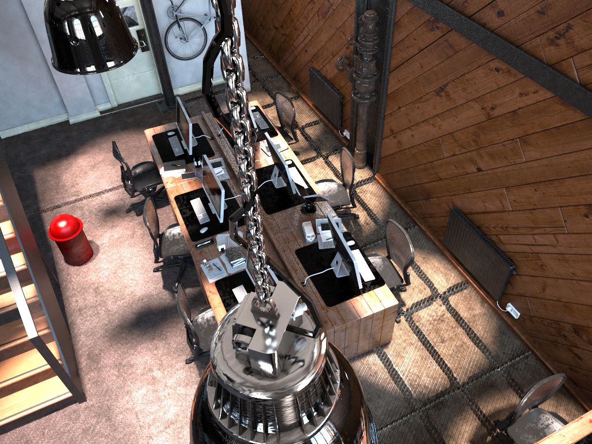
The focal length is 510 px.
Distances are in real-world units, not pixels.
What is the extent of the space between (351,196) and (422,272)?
1.29 m

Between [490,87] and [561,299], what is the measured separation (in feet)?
7.04

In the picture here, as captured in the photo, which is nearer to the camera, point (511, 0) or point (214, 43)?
point (214, 43)

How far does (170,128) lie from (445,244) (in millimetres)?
4155

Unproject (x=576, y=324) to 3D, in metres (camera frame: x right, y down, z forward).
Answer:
(2.68, 0.98, 4.89)

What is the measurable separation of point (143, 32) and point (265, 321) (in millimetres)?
8778

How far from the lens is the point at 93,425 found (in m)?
5.16

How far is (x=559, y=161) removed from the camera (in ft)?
14.4

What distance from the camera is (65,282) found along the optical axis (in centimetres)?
644

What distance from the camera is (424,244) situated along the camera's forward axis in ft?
21.9

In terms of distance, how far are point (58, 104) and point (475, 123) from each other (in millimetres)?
6903

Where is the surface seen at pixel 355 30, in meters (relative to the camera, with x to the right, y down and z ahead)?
(0.78, -2.50, 6.71)

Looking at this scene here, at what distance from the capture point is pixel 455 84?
5.31 meters

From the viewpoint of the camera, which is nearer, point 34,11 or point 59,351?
point 59,351

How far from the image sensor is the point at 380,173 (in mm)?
7494

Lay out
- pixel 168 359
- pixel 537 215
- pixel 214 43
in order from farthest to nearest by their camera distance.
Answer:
pixel 168 359 → pixel 537 215 → pixel 214 43

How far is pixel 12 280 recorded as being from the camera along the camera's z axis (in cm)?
445

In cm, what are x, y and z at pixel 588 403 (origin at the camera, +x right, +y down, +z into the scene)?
(289, 179, 506)

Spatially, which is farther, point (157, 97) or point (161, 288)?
point (157, 97)

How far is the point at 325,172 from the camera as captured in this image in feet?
25.4

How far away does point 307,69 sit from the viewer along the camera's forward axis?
8.64m

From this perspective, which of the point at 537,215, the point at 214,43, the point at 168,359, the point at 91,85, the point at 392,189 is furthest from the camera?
the point at 91,85

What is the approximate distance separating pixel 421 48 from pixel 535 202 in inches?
82.2
